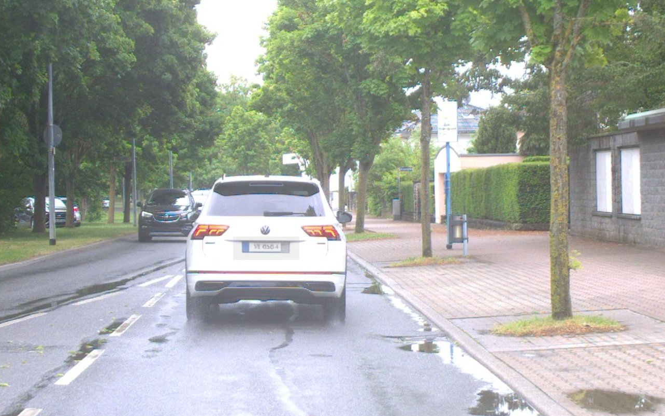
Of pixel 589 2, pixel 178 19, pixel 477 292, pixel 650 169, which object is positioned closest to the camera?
pixel 589 2

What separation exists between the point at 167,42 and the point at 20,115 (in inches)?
261

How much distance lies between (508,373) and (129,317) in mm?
7017

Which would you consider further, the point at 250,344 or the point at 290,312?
the point at 290,312

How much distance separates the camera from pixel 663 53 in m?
39.6

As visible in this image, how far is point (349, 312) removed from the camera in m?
18.8

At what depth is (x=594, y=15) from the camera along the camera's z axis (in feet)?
58.6

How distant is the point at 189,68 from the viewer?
57.9m

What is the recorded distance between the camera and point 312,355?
15701 millimetres

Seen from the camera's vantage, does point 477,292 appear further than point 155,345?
Yes

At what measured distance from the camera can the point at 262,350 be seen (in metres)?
16.5

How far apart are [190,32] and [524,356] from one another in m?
43.5

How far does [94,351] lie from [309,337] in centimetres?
241

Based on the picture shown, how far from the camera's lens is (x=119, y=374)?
14.0m

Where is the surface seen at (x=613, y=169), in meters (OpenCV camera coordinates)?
(6.49, -0.88, 41.12)

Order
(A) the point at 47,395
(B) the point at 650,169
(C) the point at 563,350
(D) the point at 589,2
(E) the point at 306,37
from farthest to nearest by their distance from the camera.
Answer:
1. (E) the point at 306,37
2. (B) the point at 650,169
3. (D) the point at 589,2
4. (C) the point at 563,350
5. (A) the point at 47,395

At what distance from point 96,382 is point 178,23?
44.6 meters

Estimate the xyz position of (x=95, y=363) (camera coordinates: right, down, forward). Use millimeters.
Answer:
(-2021, 1319, 15095)

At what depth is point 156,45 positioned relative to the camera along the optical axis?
5988 cm

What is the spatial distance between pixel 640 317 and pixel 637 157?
1930 centimetres

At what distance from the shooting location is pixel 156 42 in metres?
59.1

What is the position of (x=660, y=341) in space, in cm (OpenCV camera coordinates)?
(304, 123, 1656)

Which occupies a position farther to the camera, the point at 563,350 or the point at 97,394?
the point at 563,350
